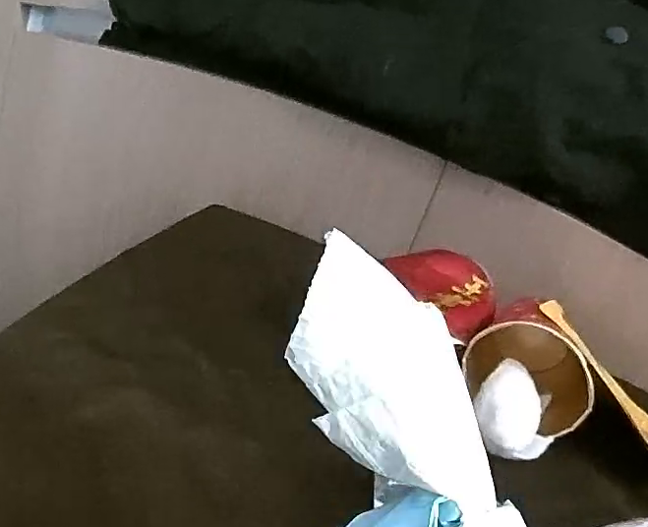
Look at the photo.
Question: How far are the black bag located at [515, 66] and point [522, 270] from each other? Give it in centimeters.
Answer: Approximately 15.0cm.

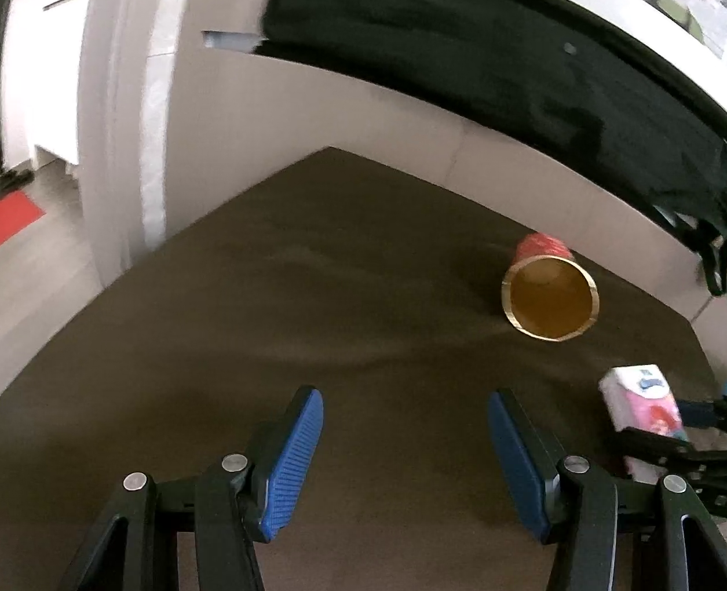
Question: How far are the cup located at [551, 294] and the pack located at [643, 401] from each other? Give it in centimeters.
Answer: Approximately 11.8cm.

